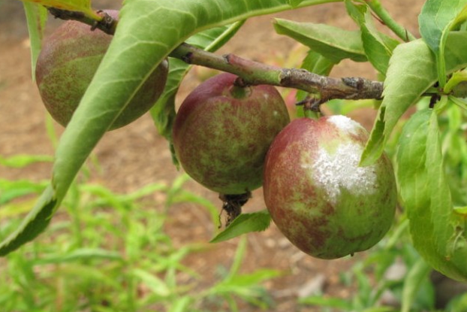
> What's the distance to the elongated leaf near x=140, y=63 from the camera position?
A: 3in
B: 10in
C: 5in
B
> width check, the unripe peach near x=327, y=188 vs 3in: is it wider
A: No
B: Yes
A
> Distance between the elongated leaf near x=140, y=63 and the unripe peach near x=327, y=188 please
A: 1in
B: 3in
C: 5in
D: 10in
B
